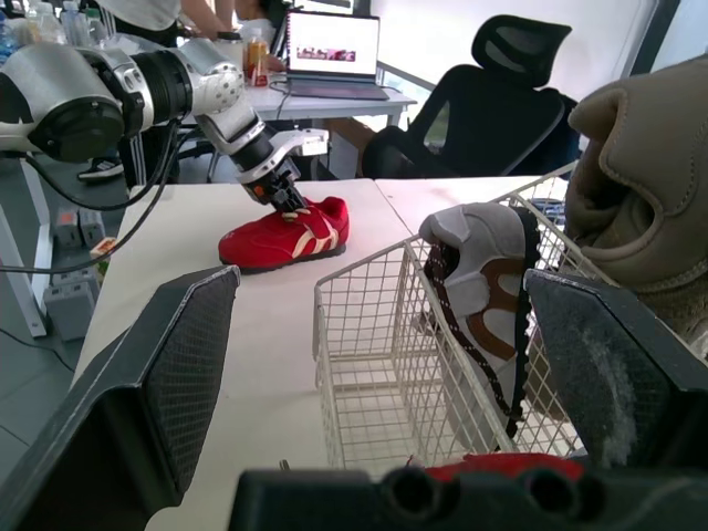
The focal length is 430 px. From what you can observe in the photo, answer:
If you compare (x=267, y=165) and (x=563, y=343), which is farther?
(x=267, y=165)

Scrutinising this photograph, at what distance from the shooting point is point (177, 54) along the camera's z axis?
1.280 ft

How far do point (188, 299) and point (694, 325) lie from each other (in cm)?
21.7

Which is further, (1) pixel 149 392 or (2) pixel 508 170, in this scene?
(2) pixel 508 170

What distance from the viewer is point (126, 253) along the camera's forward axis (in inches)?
20.24

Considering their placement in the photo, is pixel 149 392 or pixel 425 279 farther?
pixel 425 279

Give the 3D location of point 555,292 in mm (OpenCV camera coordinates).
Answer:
(42, 6, 89)

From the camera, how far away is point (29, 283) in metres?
1.229

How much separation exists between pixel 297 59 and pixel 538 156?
938mm

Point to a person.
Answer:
(148,10)

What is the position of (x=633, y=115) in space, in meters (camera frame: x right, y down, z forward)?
(0.103, -0.054, 0.155)

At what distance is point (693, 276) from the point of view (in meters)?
0.175

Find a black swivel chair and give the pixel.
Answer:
(520, 76)

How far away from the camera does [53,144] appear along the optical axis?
314 mm

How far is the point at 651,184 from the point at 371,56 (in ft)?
5.312

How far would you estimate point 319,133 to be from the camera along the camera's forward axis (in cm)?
53.0

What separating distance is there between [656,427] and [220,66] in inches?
17.22

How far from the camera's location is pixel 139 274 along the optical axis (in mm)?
485

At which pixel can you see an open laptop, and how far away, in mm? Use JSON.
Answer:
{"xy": [333, 56], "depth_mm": 1573}

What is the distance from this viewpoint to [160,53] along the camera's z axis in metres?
0.377
